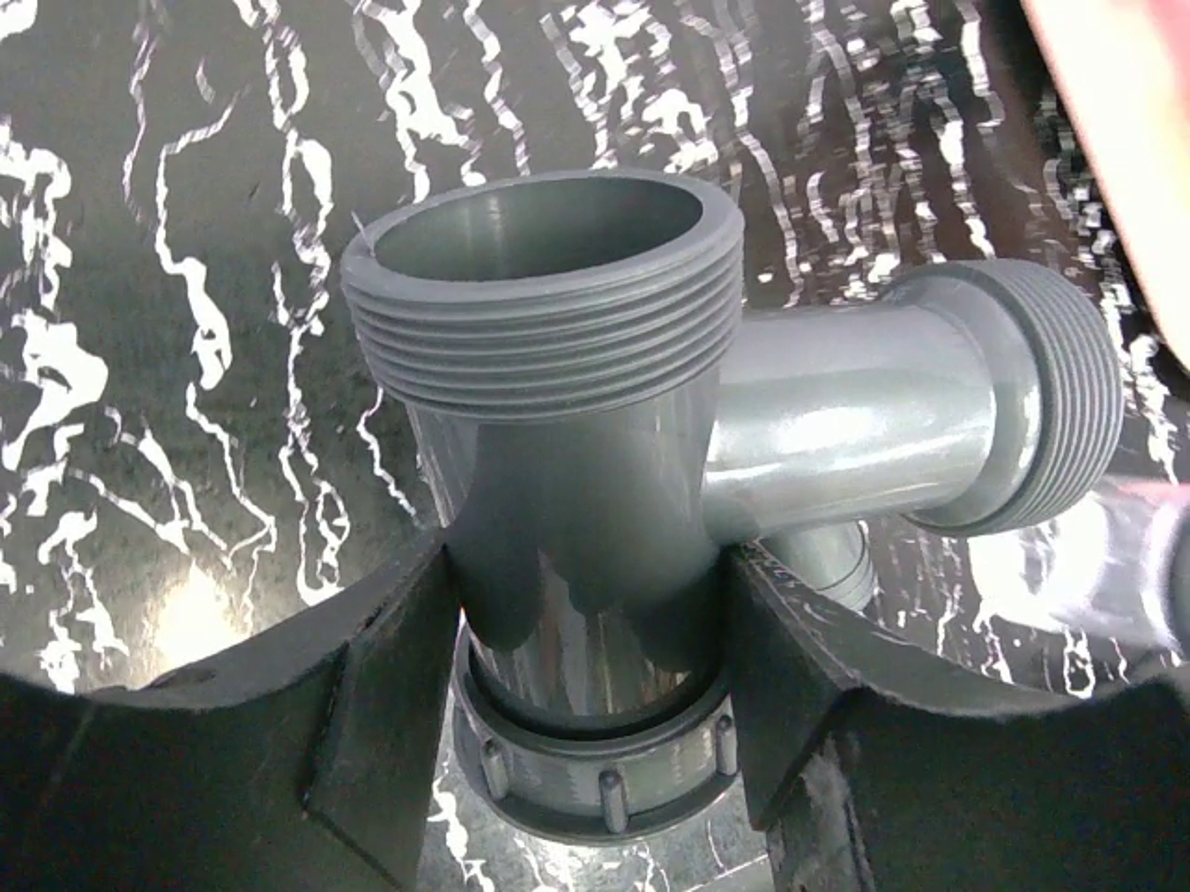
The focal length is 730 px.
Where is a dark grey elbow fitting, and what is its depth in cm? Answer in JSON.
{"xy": [614, 432], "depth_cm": 9.6}
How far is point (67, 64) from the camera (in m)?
0.29
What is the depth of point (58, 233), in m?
0.28
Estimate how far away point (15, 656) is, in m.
0.27
